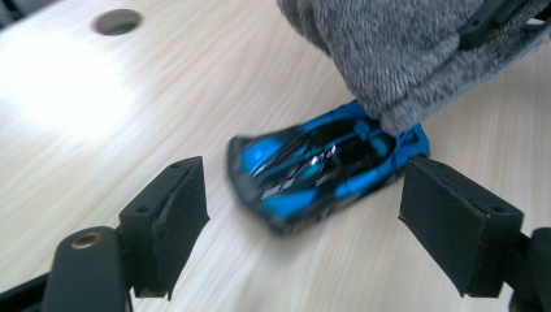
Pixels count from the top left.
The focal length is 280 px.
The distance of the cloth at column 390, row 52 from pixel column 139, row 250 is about 14.6 cm.
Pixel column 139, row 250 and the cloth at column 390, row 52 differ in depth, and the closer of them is pixel column 139, row 250.
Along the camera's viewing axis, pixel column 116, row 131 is 22.2 cm out.
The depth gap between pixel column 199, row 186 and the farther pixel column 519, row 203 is 11.6 cm.
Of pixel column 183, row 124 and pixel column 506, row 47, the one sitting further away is pixel column 183, row 124.
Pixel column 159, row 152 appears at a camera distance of 21.3 cm.
